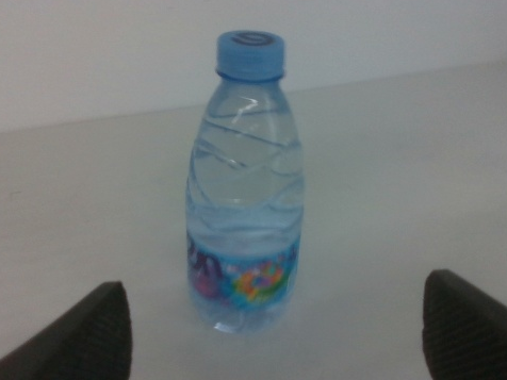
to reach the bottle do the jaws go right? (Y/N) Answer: N
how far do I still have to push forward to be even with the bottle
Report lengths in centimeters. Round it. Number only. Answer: 12
